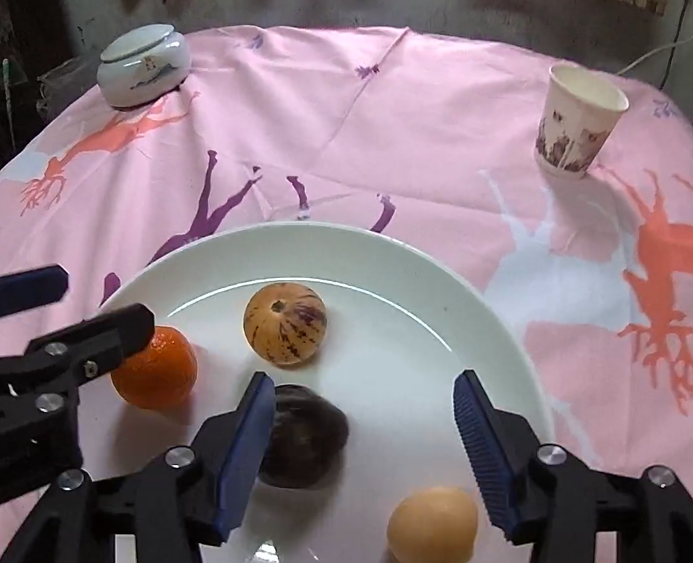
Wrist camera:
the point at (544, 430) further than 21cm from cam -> No.
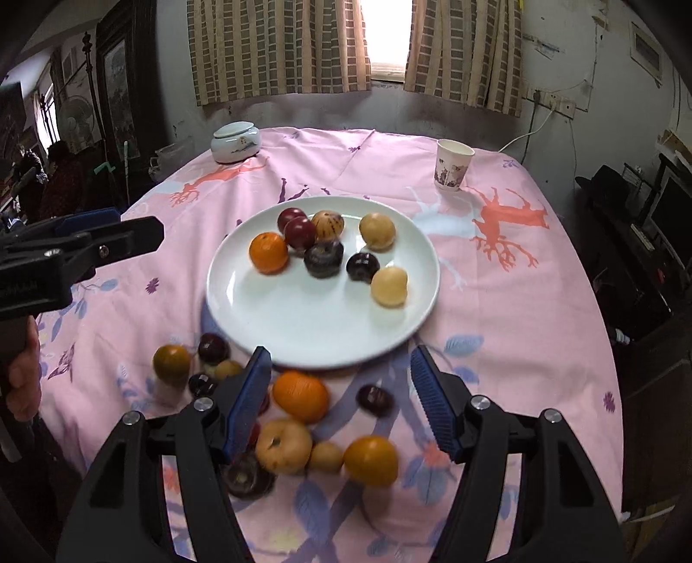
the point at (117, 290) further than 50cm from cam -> No.
